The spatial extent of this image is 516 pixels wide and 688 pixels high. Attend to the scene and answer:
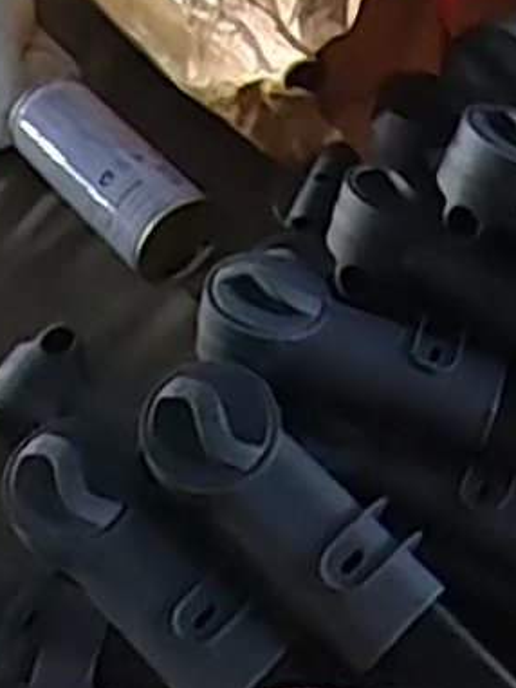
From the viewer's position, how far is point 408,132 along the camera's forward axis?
28.12 inches

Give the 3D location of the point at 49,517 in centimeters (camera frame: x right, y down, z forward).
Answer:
(-10.0, 8.2, 61.0)

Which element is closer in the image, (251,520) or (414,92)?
(251,520)

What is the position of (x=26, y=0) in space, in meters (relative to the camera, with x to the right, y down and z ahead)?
(-0.178, -0.262, 0.931)

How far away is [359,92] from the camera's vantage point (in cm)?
84.4

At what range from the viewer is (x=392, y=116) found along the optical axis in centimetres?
71.6

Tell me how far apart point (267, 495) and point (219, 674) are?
0.082m

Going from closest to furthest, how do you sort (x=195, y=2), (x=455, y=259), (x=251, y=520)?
(x=251, y=520), (x=455, y=259), (x=195, y=2)

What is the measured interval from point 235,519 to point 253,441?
0.037 meters

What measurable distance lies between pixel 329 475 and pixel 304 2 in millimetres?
276

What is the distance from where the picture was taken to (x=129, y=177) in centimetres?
78.1

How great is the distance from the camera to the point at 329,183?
734 millimetres

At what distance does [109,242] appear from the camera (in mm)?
794

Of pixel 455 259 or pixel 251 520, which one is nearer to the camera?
pixel 251 520

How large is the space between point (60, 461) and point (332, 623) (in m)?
0.153

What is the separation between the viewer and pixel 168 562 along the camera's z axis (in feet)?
1.955

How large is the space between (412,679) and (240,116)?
364 millimetres

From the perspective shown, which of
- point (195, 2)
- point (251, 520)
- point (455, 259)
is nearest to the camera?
point (251, 520)

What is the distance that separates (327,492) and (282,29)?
10.54 inches

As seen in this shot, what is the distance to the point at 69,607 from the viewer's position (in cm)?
63.8

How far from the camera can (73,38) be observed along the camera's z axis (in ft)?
3.050

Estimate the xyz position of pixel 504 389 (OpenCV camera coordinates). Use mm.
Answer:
(127, 23, 634)
